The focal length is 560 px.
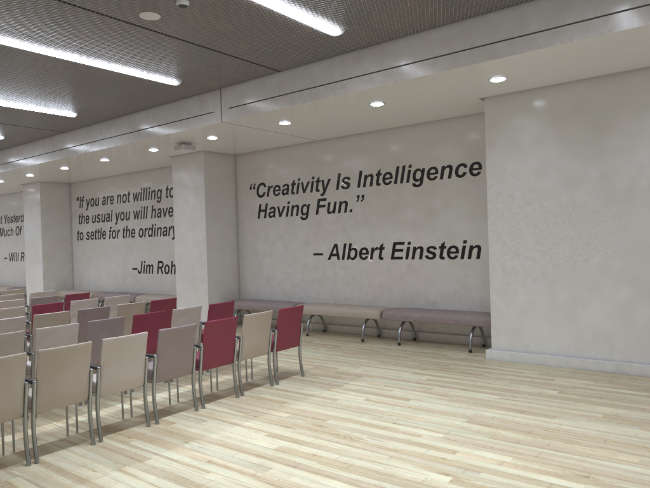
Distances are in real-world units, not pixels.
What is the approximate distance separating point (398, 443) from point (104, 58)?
5.64m

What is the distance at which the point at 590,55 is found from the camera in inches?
231

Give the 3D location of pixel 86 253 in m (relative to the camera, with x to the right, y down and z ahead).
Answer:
(-6.53, 0.26, 15.42)

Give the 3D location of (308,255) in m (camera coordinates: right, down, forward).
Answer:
(-0.30, 0.21, 10.60)

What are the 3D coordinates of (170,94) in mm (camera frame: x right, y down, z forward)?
(-2399, -2318, 8737)

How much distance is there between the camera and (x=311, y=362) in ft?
25.4

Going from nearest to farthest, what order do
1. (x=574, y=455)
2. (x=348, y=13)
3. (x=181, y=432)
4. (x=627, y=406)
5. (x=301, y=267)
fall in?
1. (x=574, y=455)
2. (x=181, y=432)
3. (x=627, y=406)
4. (x=348, y=13)
5. (x=301, y=267)

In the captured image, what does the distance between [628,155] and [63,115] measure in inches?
341

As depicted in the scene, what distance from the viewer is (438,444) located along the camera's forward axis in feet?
14.9

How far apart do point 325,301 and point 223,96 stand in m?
4.09

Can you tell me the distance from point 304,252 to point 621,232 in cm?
562

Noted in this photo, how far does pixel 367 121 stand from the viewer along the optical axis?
28.8 ft

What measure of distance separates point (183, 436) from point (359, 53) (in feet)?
15.7

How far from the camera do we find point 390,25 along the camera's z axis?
6.18 metres

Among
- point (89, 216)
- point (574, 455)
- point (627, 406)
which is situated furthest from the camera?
point (89, 216)

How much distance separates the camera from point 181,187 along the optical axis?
1152 cm

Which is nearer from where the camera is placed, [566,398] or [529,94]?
[566,398]

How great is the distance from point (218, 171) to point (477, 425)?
7.92 metres

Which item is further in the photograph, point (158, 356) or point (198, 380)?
point (198, 380)

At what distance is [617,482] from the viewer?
374 cm

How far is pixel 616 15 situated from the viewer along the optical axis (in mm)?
5181

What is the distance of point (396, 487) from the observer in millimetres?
3784

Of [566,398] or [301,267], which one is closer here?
[566,398]
